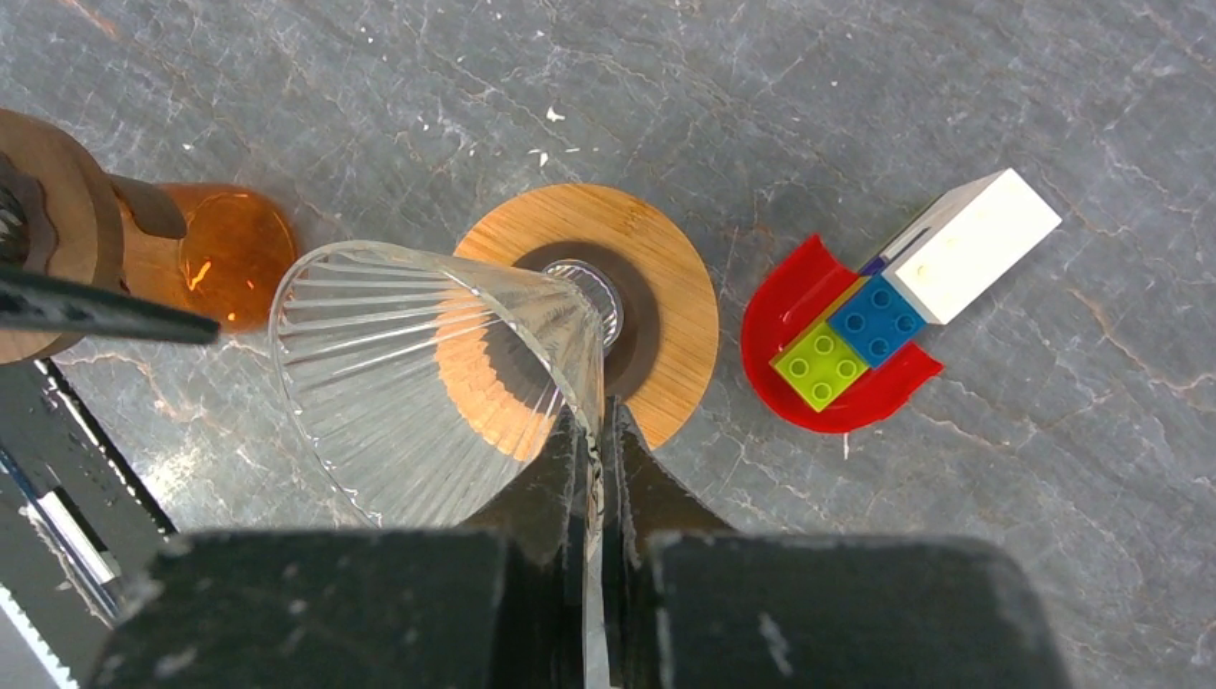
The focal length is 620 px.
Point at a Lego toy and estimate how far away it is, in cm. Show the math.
Position in the image: (863, 309)
Edge pixels: (765, 403), (1017, 174)
Apparent span = √((1017 - 765)² + (403 - 174)²) = 341 px
Physical span ≈ 15.0 cm
Distance from the camera = focal length × physical span / apparent span = 620 × 15.0 / 341 = 27.3 cm
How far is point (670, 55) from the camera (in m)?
0.344
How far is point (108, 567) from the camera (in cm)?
40.3
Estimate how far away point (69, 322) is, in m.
0.085
